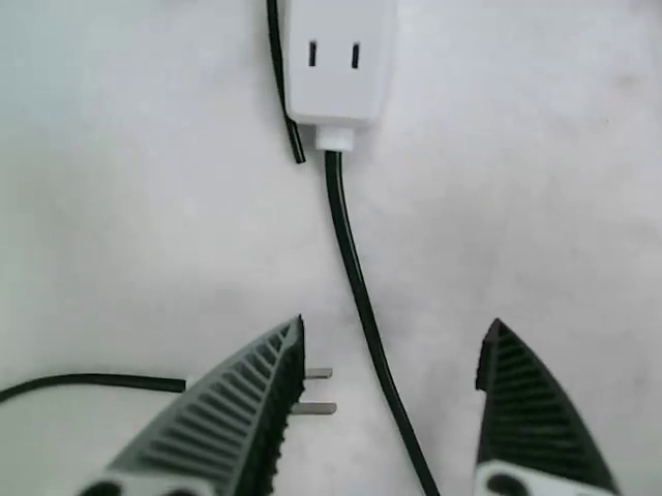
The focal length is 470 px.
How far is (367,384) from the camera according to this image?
0.162 meters

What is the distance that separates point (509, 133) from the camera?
0.145 m

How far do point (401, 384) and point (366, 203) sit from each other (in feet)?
0.207

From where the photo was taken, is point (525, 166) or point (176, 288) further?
point (176, 288)

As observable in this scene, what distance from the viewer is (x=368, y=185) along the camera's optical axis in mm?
154

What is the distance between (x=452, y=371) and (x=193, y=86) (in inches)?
5.11

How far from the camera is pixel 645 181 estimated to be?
141 millimetres

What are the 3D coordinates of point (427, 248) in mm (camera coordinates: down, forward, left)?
(0, 153, -32)

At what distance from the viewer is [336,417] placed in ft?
0.541

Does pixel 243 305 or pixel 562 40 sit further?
pixel 243 305

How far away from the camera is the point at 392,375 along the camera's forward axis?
0.160m

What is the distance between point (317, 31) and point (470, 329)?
10.3 centimetres

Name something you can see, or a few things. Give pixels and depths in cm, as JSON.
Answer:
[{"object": "single outlet socket", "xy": [340, 51], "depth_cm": 13.0}]

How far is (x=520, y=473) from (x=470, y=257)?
3.34 inches

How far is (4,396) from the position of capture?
182 millimetres

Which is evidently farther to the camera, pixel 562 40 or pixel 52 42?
pixel 52 42

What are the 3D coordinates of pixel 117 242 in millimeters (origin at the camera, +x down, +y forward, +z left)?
(-2, 170, 77)

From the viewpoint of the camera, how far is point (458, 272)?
0.500ft
